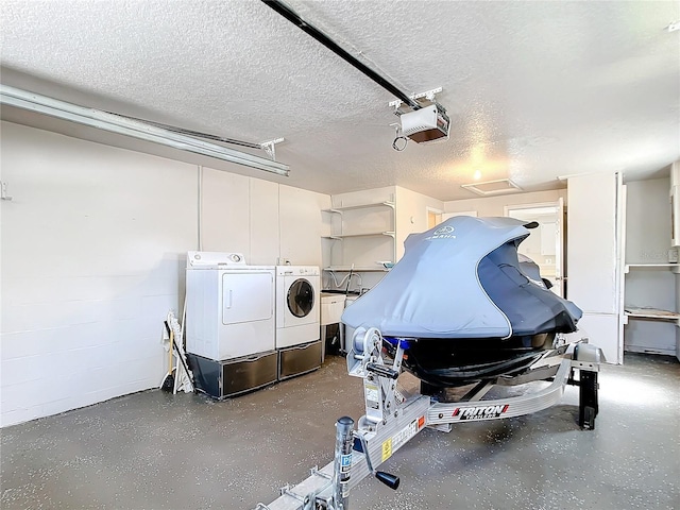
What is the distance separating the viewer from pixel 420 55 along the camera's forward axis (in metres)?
2.19

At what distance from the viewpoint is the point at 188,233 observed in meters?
4.46

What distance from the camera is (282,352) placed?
4359mm

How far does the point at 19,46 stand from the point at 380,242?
493cm

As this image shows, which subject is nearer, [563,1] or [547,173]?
[563,1]

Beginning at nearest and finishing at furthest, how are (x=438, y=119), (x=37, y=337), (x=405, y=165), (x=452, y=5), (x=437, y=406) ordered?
(x=452, y=5) < (x=437, y=406) < (x=438, y=119) < (x=37, y=337) < (x=405, y=165)

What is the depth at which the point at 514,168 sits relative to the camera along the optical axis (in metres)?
4.76

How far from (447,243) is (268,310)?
256cm

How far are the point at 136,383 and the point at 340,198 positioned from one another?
13.8 ft

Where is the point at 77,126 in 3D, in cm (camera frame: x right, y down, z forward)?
(-245, -119, 329)

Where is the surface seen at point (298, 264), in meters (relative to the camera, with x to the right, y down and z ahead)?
(-0.71, 0.15, 5.94)

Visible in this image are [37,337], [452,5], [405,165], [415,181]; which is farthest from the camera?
[415,181]

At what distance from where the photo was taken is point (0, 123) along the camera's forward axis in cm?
313

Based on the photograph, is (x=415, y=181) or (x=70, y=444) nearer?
(x=70, y=444)

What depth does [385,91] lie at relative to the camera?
2635 mm

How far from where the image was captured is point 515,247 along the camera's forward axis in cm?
263

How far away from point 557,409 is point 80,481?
392cm

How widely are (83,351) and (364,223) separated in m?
4.38

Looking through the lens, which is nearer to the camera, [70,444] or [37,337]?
[70,444]

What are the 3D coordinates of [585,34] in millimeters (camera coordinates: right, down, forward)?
(1376, -1233, 1976)

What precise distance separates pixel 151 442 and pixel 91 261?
1964 mm

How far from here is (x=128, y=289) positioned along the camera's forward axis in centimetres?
390

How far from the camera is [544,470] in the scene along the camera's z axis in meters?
2.36
